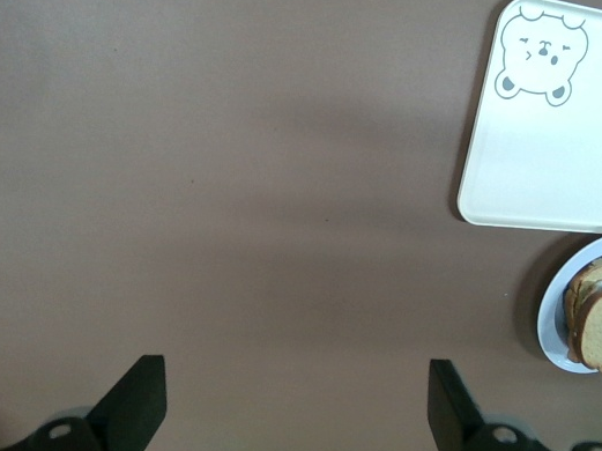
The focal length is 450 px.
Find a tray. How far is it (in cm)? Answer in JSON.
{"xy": [580, 148], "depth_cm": 56.6}
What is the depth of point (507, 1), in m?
0.49
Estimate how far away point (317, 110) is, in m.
0.49
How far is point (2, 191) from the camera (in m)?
0.45
